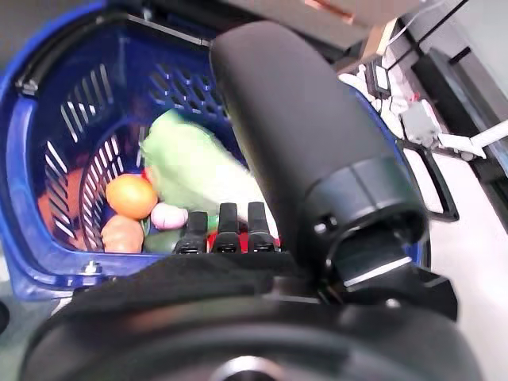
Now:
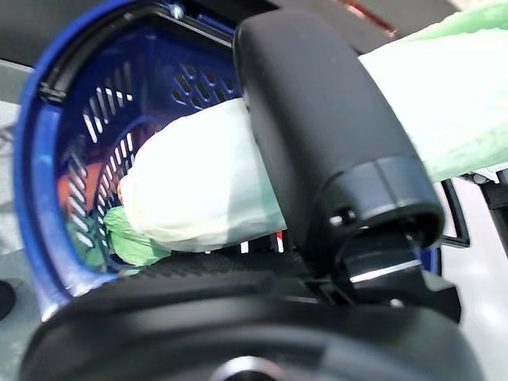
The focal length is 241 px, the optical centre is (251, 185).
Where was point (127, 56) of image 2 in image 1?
[101, 57]
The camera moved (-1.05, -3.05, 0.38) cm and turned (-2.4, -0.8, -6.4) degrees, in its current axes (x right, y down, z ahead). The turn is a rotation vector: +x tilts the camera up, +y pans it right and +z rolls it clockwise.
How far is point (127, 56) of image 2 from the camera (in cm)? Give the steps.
In image 1: (101, 57)
Lens distortion: small
With the camera's turn undone = (101, 57) rotated by (2.4, 0.8, 6.4) degrees = (118, 29)
Parallax in y = 29 - 56 = -27 px
Pixels from centre = 29 - 185 = -156 px
Depth = (focal length * move down - pixels from centre * move ahead) / parallax = (241 * (-3.05) - (-156) * 0.38) / (-27) = (-735.05 - (-59.28)) / (-27) = -675.77 / (-27) = 25.0 cm
